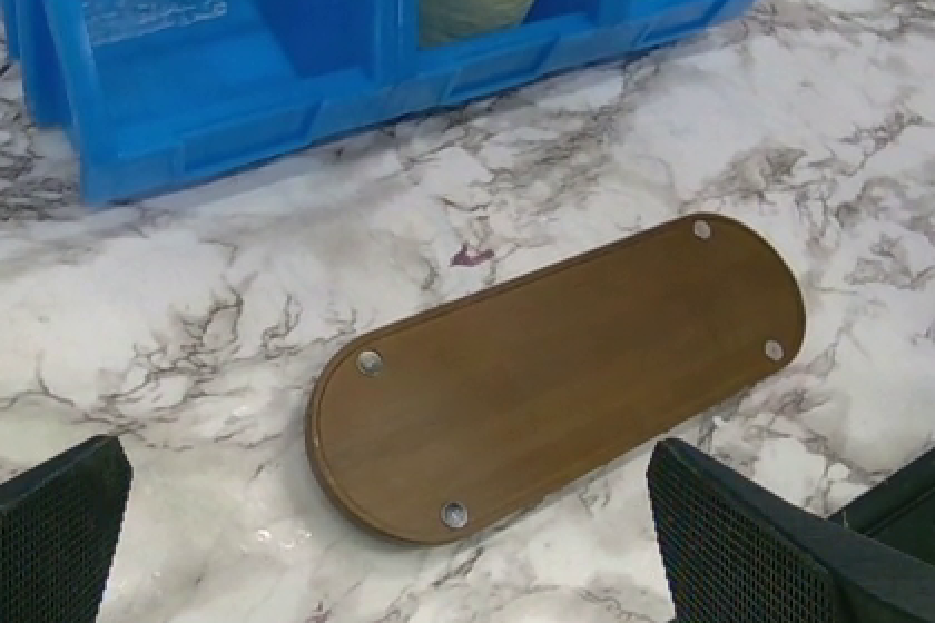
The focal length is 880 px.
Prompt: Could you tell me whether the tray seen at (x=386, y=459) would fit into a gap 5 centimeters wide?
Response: nope

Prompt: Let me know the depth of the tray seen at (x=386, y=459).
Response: about 14.8 inches

